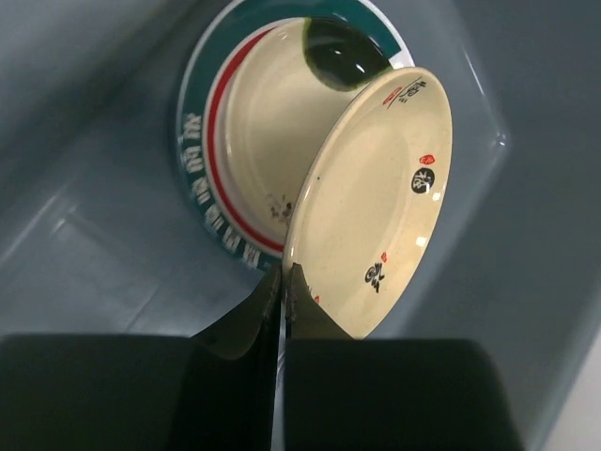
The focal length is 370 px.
Find the distance between the spot at pixel (313, 246) and the spot at pixel (584, 119). (in mm) Digits only.
Answer: 328
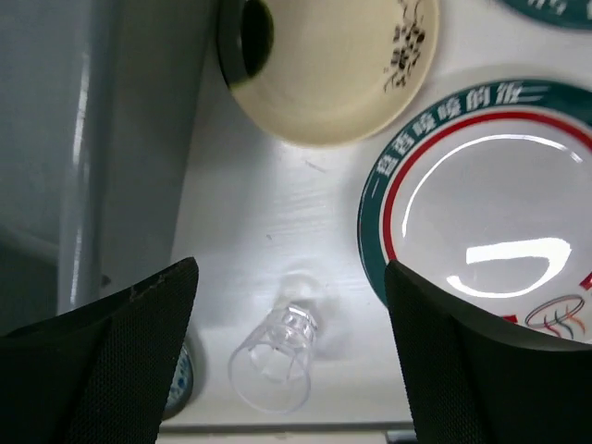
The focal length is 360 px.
Find the distance between the spot at pixel (280, 166) and the spot at pixel (434, 336). (in mm) Digits only.
Answer: 215
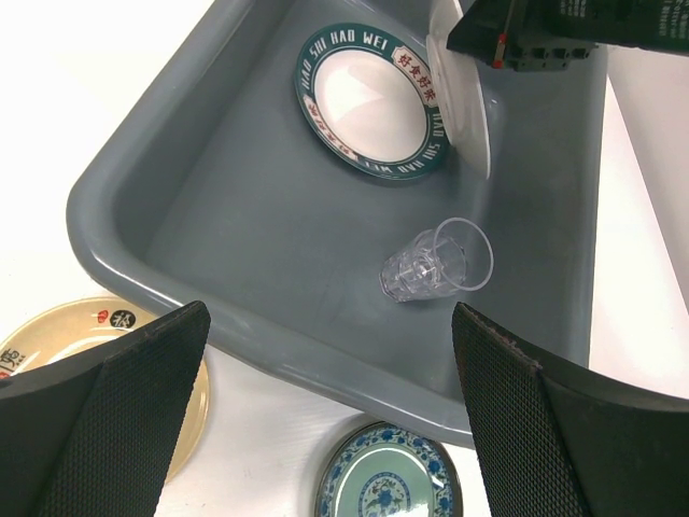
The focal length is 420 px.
Find the distance between the spot at pixel (211, 98) and the spot at pixel (362, 297). (in mm) Digits only.
Answer: 226
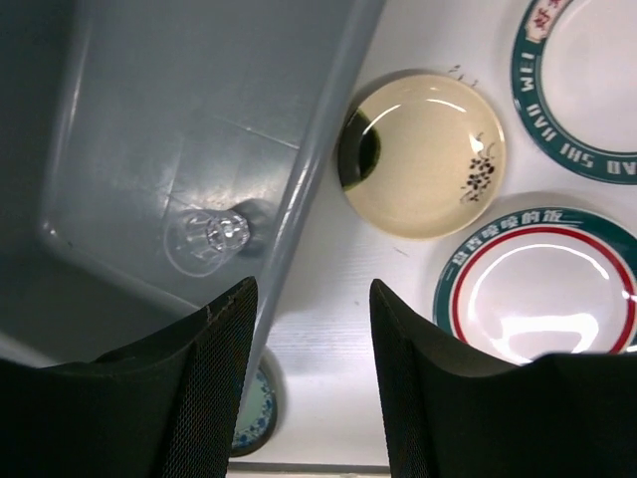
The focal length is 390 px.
Find the distance between the spot at pixel (19, 201) and the spot at pixel (291, 392). (in mm) Digits only.
Answer: 380
